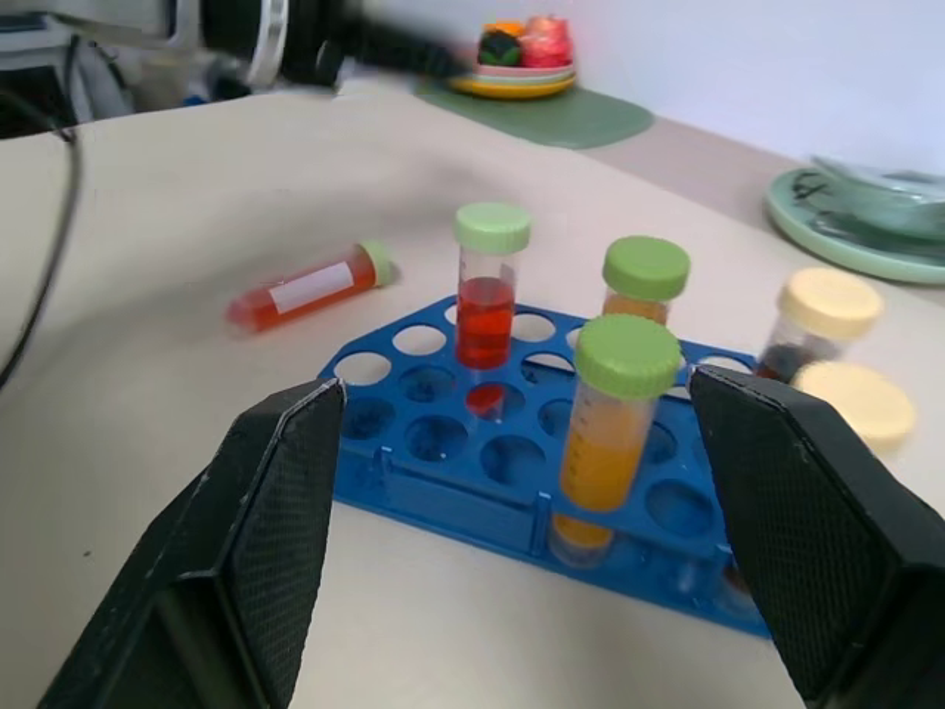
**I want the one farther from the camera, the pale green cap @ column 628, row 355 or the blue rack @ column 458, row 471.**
The blue rack.

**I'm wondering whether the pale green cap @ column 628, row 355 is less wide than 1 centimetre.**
No.

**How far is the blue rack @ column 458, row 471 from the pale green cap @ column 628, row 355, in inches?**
Roughly 3.5 inches.

